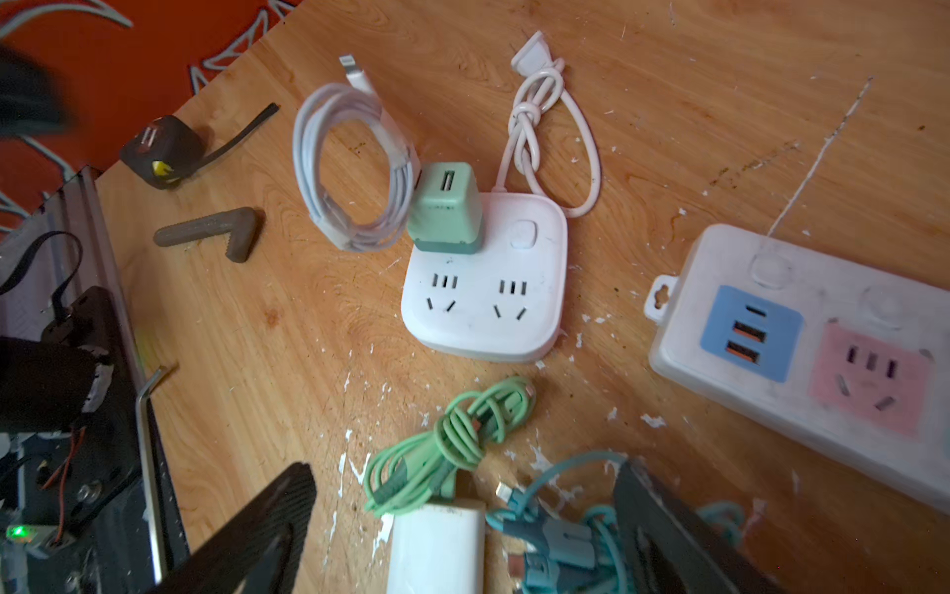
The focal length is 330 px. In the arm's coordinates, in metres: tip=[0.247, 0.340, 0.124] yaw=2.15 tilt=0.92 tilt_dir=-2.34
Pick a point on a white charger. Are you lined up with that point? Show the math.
White charger: at (436, 545)
Where the gripper would land if lowered vertically: (513, 460)
Offset right in the picture ~ -0.035 m
Offset up in the picture ~ -0.034 m
Picture right, in the arm's axes = (cos(yaw), sin(yaw)) = (cos(2.15), sin(2.15)) = (-0.547, 0.837)
Picture up, in the arm's axes = (-sin(yaw), cos(yaw)) = (-0.837, -0.547)
Move = offset right * picture right + offset up * picture up = -0.035 * (-0.547, 0.837) + (-0.034) * (-0.837, -0.547) = (0.048, -0.011) m
Target = tip + move = (0.247, 0.340) + (0.048, -0.011) = (0.295, 0.329) m
Distance to move = sqrt(0.048**2 + (-0.011)**2) = 0.049 m
Lined up (within 0.02 m)? 0.049 >= 0.02, so no
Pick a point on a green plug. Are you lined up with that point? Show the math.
Green plug: at (446, 206)
Where the gripper would land if lowered vertically: (513, 460)
Offset right in the picture ~ -0.014 m
Offset up in the picture ~ 0.110 m
Picture right, in the arm's axes = (cos(yaw), sin(yaw)) = (cos(2.15), sin(2.15)) = (-0.547, 0.837)
Picture up, in the arm's axes = (-sin(yaw), cos(yaw)) = (-0.837, -0.547)
Move = offset right * picture right + offset up * picture up = -0.014 * (-0.547, 0.837) + 0.110 * (-0.837, -0.547) = (-0.084, -0.072) m
Target = tip + move = (0.247, 0.340) + (-0.084, -0.072) = (0.163, 0.268) m
Distance to move = sqrt((-0.084)**2 + (-0.072)**2) = 0.111 m
Lined up (within 0.02 m)? 0.111 >= 0.02, so no
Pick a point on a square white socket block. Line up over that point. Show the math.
Square white socket block: at (483, 318)
Where the gripper would land if lowered vertically: (513, 460)
Offset right in the picture ~ -0.008 m
Offset up in the picture ~ 0.071 m
Picture right, in the arm's axes = (cos(yaw), sin(yaw)) = (cos(2.15), sin(2.15)) = (-0.547, 0.837)
Picture up, in the arm's axes = (-sin(yaw), cos(yaw)) = (-0.837, -0.547)
Move = offset right * picture right + offset up * picture up = -0.008 * (-0.547, 0.837) + 0.071 * (-0.837, -0.547) = (-0.055, -0.046) m
Target = tip + move = (0.247, 0.340) + (-0.055, -0.046) = (0.192, 0.294) m
Distance to move = sqrt((-0.055)**2 + (-0.046)**2) = 0.072 m
Lined up to begin with (within 0.02 m)? 0.072 >= 0.02, so no
